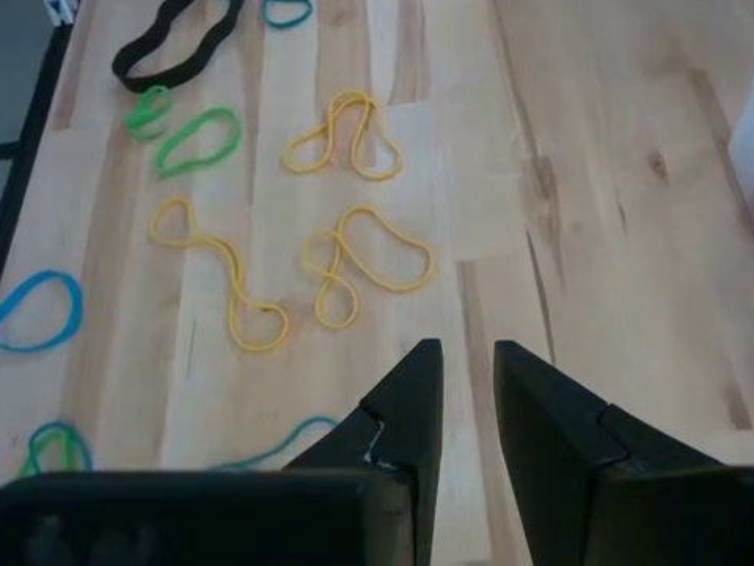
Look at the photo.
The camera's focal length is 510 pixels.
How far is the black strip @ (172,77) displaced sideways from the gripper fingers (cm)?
left: 21.3
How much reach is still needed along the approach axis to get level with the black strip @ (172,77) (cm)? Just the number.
33.4
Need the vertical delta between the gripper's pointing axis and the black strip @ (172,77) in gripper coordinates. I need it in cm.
up: 6.4
